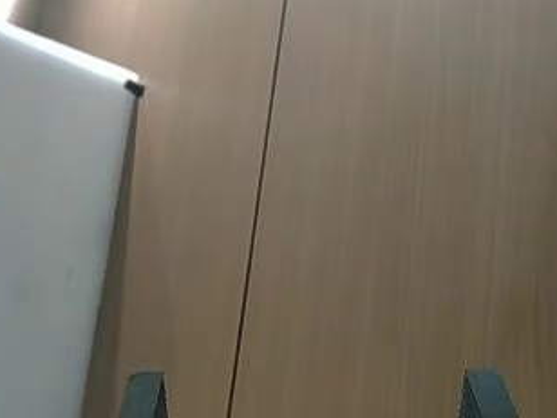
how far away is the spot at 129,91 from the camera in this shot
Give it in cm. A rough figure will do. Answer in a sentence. The distance between the lens and the spot at 129,91 is 102 centimeters.
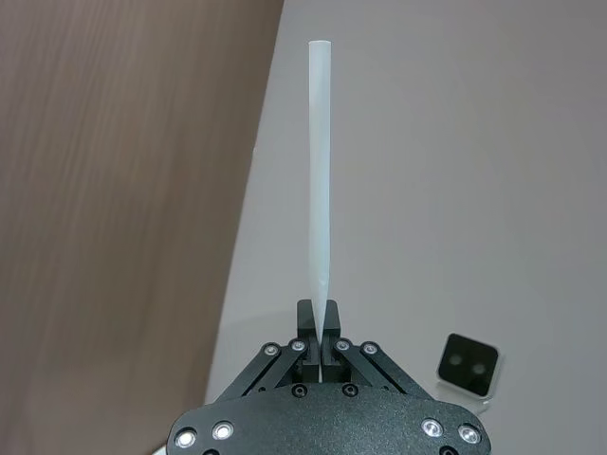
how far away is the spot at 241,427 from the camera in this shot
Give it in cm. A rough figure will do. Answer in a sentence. The distance between the lens and the spot at 241,427 is 10 centimeters.
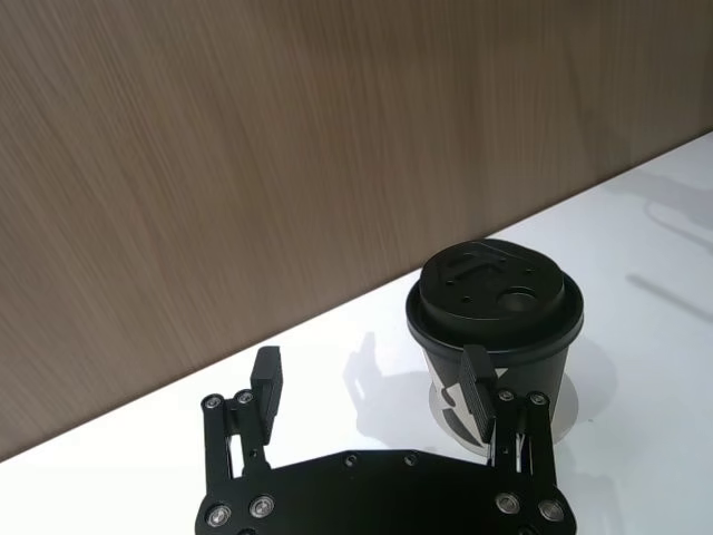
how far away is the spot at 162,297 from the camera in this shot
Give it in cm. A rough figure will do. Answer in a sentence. The distance between the lens and the spot at 162,297 is 35 centimeters.
